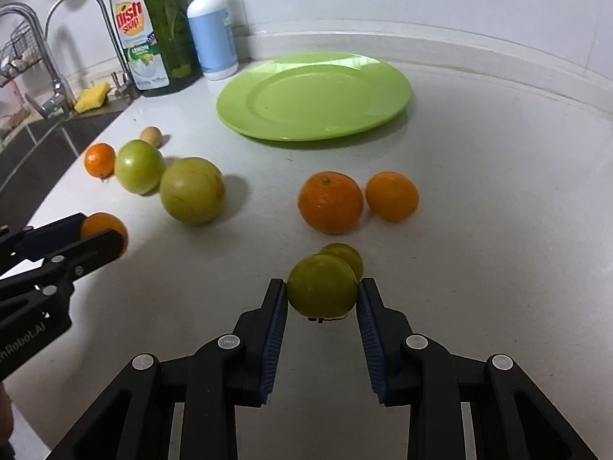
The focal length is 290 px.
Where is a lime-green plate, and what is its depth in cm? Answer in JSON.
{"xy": [311, 96], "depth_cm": 32.5}
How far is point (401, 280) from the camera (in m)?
0.173
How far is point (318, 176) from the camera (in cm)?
19.1
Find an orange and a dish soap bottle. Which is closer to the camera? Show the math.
Orange: pixel (331, 203), depth ≈ 17.9 cm
Dish soap bottle: pixel (147, 0), depth ≈ 27.5 cm
Depths: 17.9 < 27.5
Closer to the camera: orange
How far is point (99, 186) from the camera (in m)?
0.261
